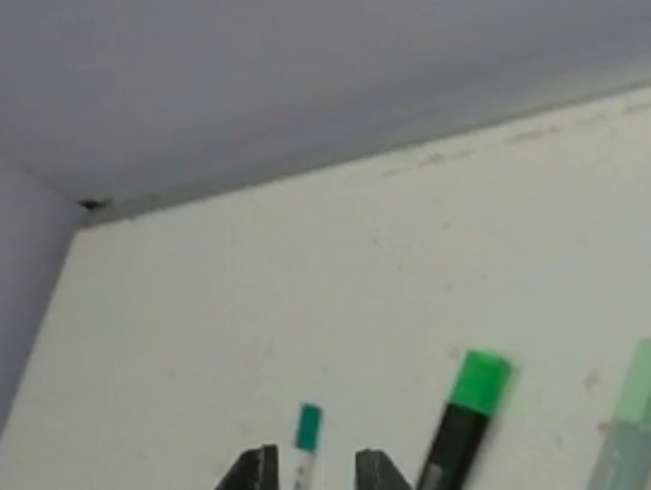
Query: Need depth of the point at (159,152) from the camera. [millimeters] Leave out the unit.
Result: 809
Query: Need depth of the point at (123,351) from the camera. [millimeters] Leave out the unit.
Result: 761
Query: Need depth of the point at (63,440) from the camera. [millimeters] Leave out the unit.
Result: 752
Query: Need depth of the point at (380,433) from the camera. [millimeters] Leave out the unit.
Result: 546
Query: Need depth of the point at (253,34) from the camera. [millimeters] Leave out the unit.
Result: 638
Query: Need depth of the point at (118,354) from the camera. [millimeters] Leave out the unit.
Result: 764
